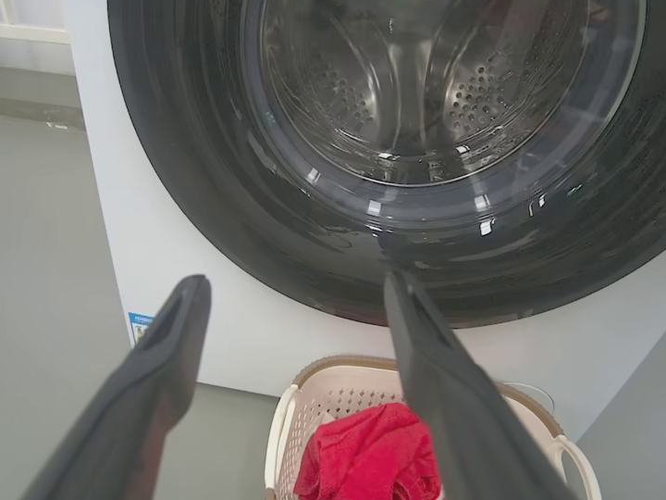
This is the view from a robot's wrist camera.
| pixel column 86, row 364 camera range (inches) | 23.4 |
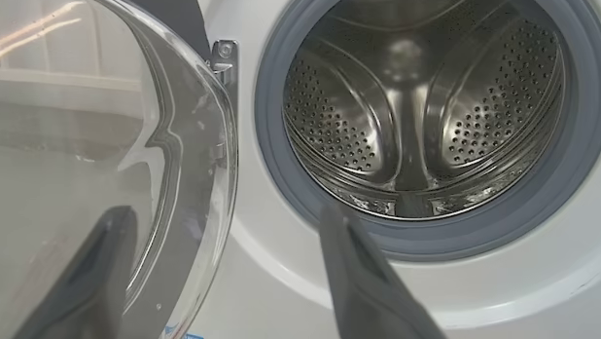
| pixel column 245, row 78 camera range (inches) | 19.7 |
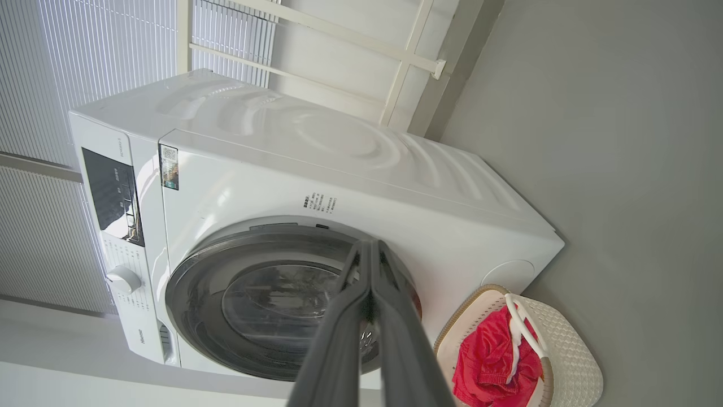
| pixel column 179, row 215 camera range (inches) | 17.1 |
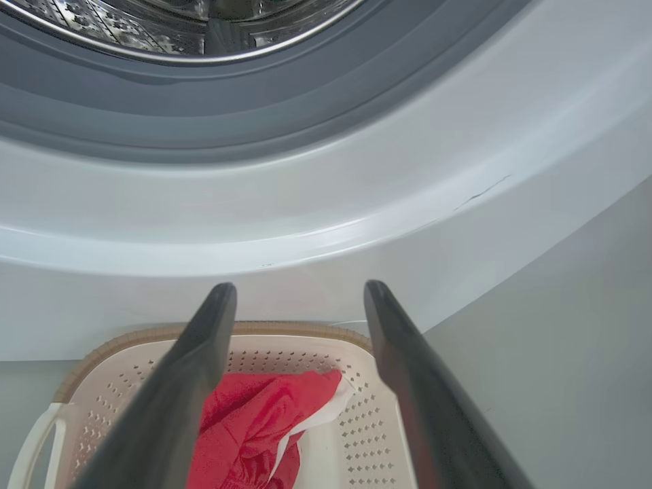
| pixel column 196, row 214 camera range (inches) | 8.7 |
